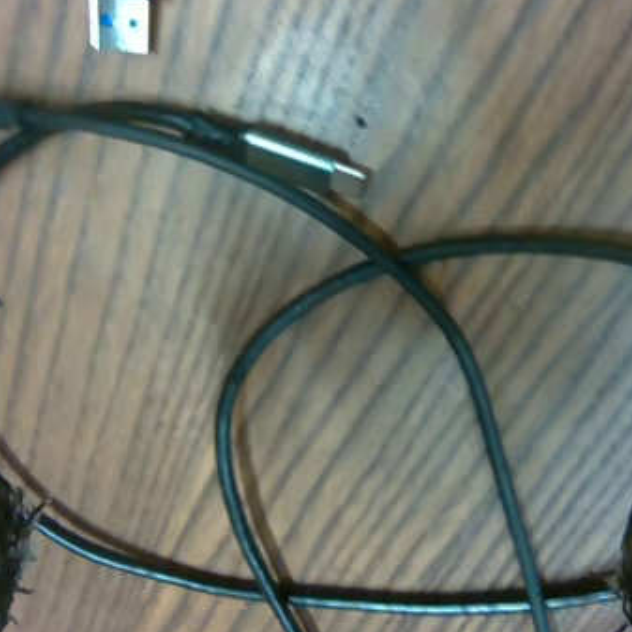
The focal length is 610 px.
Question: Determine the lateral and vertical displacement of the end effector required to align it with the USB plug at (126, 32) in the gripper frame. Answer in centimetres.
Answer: Left 4.8 centimetres, up 6.9 centimetres

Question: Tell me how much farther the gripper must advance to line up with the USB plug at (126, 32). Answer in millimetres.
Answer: 82 millimetres

